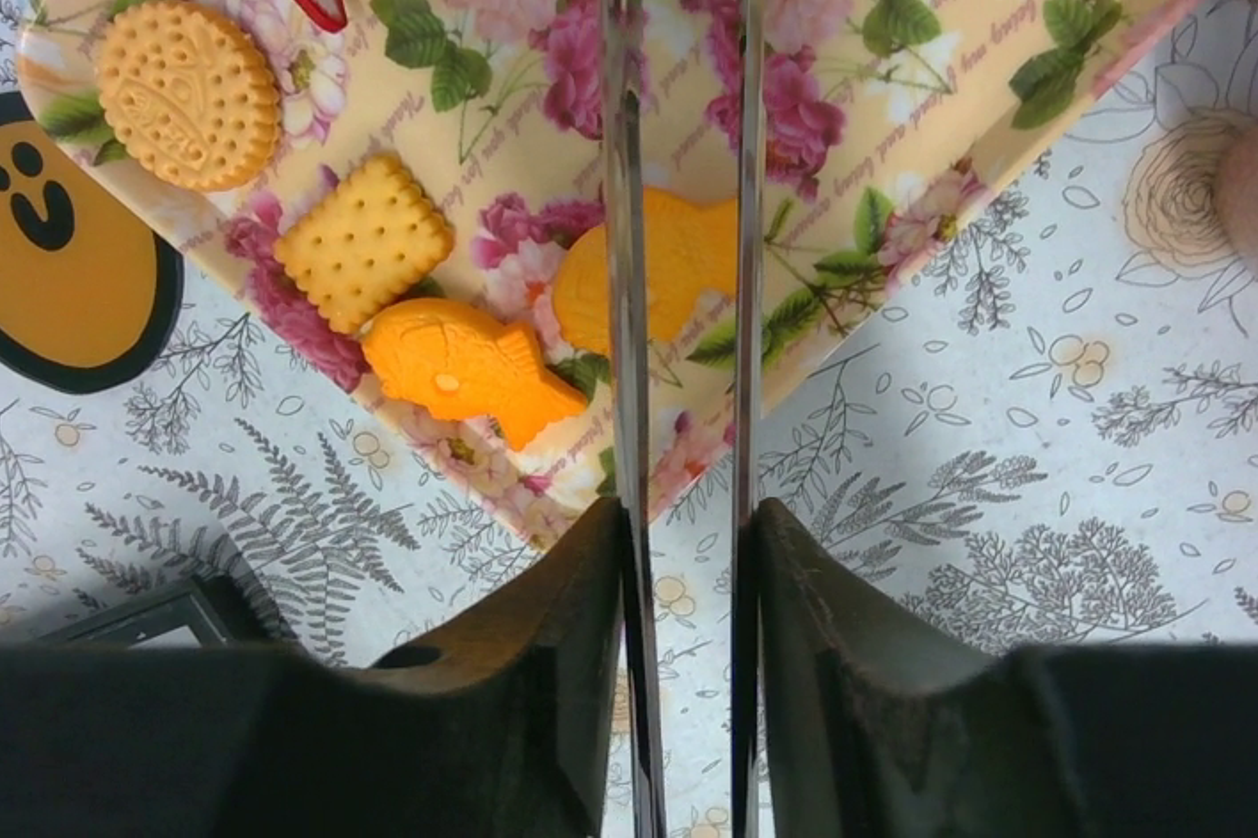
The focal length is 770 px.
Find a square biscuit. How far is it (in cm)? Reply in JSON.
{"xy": [363, 238], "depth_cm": 21.2}
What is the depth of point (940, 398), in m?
0.225
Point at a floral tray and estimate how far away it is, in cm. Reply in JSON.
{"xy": [857, 93], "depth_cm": 19.6}
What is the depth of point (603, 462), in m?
0.238
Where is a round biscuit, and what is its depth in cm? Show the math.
Position in the image: (185, 94)
Edges: (98, 95), (279, 95)
Size in pixels = 279 − 98 = 181 px
Real size ≈ 4.9 cm
Distance from the camera = focal length × real size ÷ size in pixels = 770 × 4.9 ÷ 181 = 20.8 cm
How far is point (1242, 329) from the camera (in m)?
0.211
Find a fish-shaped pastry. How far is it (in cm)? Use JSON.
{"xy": [679, 252], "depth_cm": 20.0}
